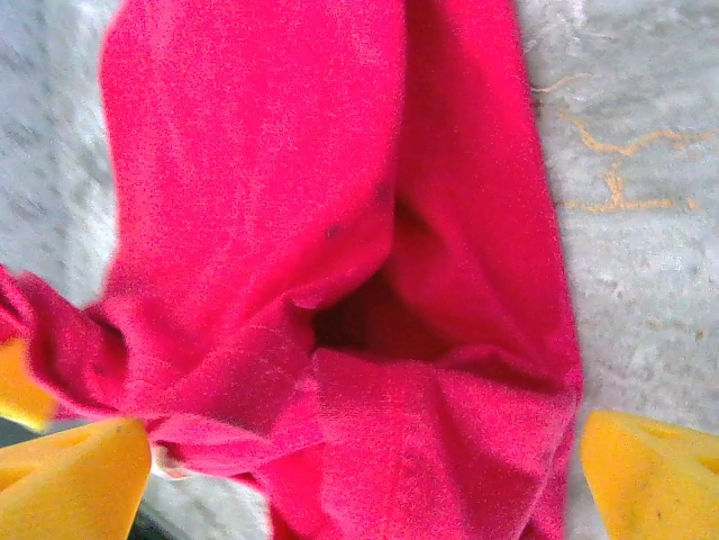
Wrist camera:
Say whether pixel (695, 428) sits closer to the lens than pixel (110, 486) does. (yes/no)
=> No
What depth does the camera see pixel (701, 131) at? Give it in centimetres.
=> Roughly 10.1cm
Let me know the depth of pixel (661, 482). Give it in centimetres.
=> Roughly 7.1cm
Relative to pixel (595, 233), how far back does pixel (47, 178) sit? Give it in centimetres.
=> Roughly 55.5cm
